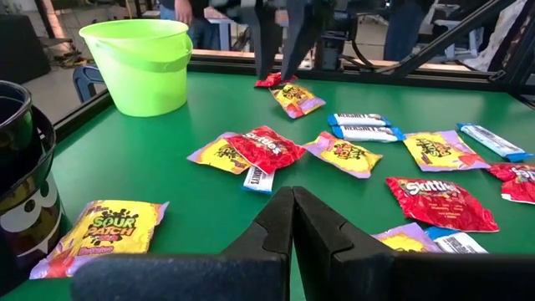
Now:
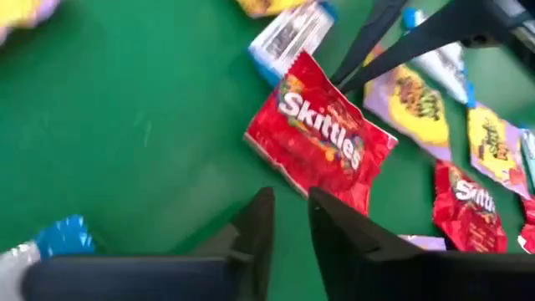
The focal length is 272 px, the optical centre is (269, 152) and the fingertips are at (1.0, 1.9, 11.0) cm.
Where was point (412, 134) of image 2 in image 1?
[350, 171]
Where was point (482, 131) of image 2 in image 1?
[418, 148]
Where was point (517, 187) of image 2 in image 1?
[475, 165]
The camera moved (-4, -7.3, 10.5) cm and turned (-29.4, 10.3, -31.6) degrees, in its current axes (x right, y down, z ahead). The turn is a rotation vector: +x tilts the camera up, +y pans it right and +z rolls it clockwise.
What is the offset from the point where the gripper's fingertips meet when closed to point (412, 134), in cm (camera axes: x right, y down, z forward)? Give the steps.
Match in image 1: (350, 171)
Lens distortion: small
Without the rotation = (350, 171) rotated by (29.4, -10.3, 31.6) degrees = (320, 62)
Shift in x = 320 - 412 = -92 px
Pixels from centre = 320 - 269 = 51 px
Depth = (focal length * move right - pixels from centre * move ahead) / shift = (272 * (-4) - 51 * 10.5) / (-92) = (-1088 - 535.5) / (-92) = -1623.5 / (-92) = 17.6 cm
Right of the camera = (x - centre x) * depth / focal length = (412 - 269) * 17.6 / 272 = 9.3 cm
Down from the camera = (y - centre y) * depth / focal length = (134 - 152) * 17.6 / 272 = -1.2 cm
Offset = (right, down, depth) - fingertips = (9.3, -1.2, 17.6) - (1.0, 1.9, 11.0) = (8.3, -3.1, 6.6) cm
Between the fingers? no
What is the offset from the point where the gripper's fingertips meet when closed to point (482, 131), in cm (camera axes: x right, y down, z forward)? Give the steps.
Match in image 1: (418, 148)
Lens distortion: small
Without the rotation = (418, 148) rotated by (29.4, -10.3, 31.6) degrees = (387, 79)
Shift in x = 387 - 482 = -95 px
Pixels from centre = 387 - 269 = 118 px
Depth = (focal length * move right - pixels from centre * move ahead) / shift = (272 * (-4) - 118 * 10.5) / (-95) = (-1088 - 1239) / (-95) = -2327 / (-95) = 24.5 cm
Right of the camera: about 19.5 cm
Down from the camera: about -1.9 cm
Offset = (right, down, depth) - fingertips = (19.5, -1.9, 24.5) - (1.0, 1.9, 11.0) = (18.5, -3.8, 13.5) cm
Between the fingers? no
